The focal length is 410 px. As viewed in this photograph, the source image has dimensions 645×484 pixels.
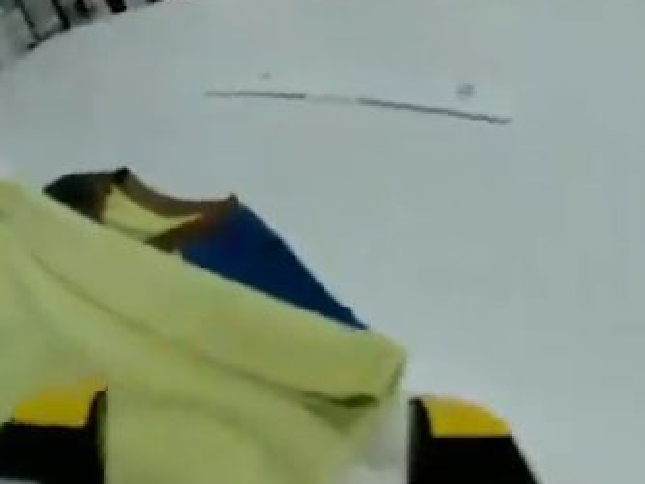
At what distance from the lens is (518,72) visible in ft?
1.02

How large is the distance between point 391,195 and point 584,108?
0.19 m

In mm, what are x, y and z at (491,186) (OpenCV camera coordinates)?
(100, -31, 224)

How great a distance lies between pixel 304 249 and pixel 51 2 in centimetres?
651.4

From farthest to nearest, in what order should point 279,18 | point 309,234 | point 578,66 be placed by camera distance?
point 279,18
point 578,66
point 309,234

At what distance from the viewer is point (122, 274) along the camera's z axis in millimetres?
203

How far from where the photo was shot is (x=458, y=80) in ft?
1.04

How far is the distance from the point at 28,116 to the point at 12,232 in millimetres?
413

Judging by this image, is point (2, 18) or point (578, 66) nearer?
point (578, 66)

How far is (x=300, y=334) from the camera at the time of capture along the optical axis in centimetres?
16.1

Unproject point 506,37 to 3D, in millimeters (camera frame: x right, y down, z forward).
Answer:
(210, -212, 369)

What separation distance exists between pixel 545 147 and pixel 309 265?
0.575ft

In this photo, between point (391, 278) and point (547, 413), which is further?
point (391, 278)

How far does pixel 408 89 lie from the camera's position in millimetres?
317

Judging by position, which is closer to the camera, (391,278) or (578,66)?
(391,278)

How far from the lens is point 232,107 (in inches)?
13.99

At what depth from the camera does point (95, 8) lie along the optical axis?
13.900 ft

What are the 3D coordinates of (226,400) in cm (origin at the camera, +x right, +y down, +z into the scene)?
(-3.7, 6.5, 15.4)

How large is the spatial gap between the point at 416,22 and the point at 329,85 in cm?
19.5

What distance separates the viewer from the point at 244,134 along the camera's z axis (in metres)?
0.31

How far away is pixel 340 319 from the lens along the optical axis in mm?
176

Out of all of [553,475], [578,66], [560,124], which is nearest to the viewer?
[553,475]

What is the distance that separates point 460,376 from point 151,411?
0.425 ft
